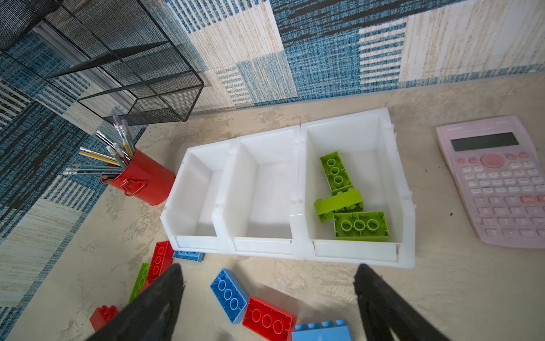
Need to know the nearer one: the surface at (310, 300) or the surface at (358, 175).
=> Of the two, the surface at (310, 300) and the surface at (358, 175), the one nearest the camera is the surface at (310, 300).
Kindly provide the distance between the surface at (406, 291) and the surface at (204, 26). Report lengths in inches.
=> As the crow flies, the surface at (406, 291) to the surface at (204, 26) is 21.4 inches.
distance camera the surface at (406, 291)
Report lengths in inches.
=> Along the camera's viewing axis, the surface at (406, 291) is 8.7 inches out.
